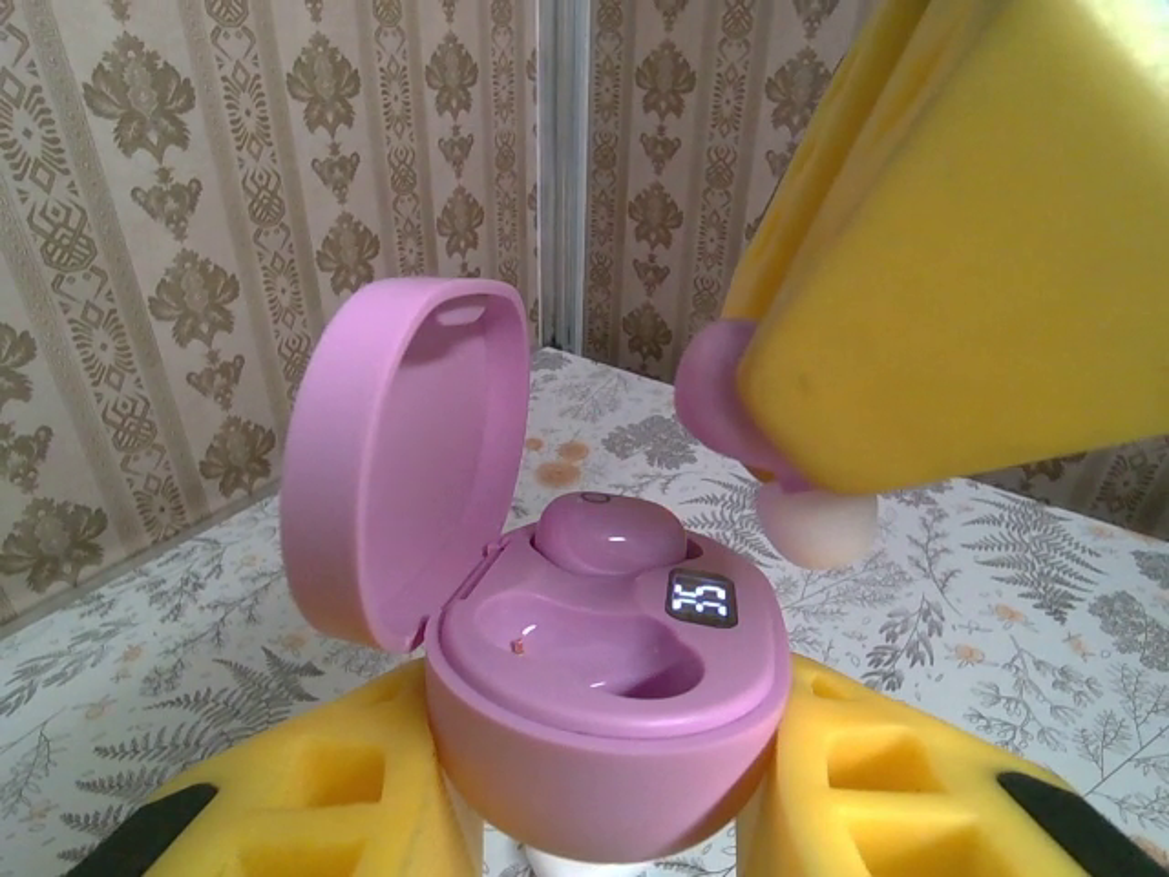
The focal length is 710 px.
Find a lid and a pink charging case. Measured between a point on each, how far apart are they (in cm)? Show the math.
Lid: at (404, 448), depth ≈ 8.6 cm
Pink charging case: at (603, 644), depth ≈ 7.8 cm
Gap across the image ≈ 3.2 cm
Depth gap = 8.6 − 7.8 = 0.8 cm
Distance = √(gap across the image² + depth gap²) = √(3.2² + 0.8²) = 3.3 cm
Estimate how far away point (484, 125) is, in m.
0.710
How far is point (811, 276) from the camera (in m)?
0.055
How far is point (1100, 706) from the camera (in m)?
0.425
